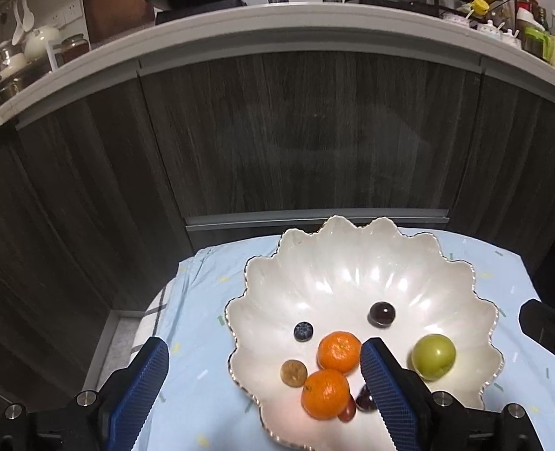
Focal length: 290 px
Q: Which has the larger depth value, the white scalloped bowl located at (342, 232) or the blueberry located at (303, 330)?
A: That would be the white scalloped bowl.
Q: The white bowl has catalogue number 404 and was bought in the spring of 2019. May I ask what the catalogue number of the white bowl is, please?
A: The catalogue number of the white bowl is 404.
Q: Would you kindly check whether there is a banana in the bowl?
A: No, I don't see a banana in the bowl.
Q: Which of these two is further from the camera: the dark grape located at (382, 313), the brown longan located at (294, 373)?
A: The dark grape.
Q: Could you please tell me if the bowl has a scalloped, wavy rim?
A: Yes, it does.
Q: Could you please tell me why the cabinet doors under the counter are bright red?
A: They're actually dark, with a wood-grain look.
